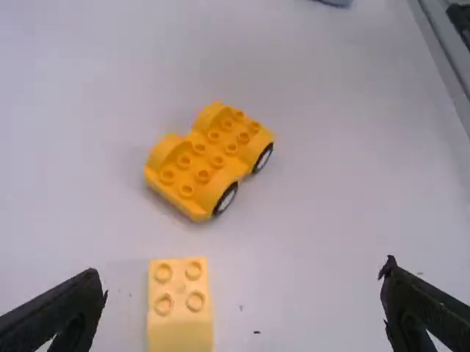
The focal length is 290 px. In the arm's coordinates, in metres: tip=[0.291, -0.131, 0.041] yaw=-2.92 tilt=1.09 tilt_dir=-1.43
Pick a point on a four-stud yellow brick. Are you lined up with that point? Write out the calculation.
Four-stud yellow brick: at (180, 303)
Where the gripper would land if lowered vertically: (221, 325)
Offset right in the picture: about -0.022 m
Offset up in the picture: about 0.006 m
Picture right, in the arm's axes = (cos(yaw), sin(yaw)) = (cos(-2.92), sin(-2.92)) = (-0.976, -0.220)
Picture up, in the arm's axes = (-sin(yaw), cos(yaw)) = (0.220, -0.976)
Move = offset right * picture right + offset up * picture up = -0.022 * (-0.976, -0.220) + 0.006 * (0.220, -0.976) = (0.023, -0.001) m
Goal = tip + move = (0.291, -0.131) + (0.023, -0.001) = (0.314, -0.132) m
Distance to move = sqrt(0.023^2 + (-0.001)^2) = 0.023 m
Lined up (within 0.02 m)? 0.023 >= 0.02, so no
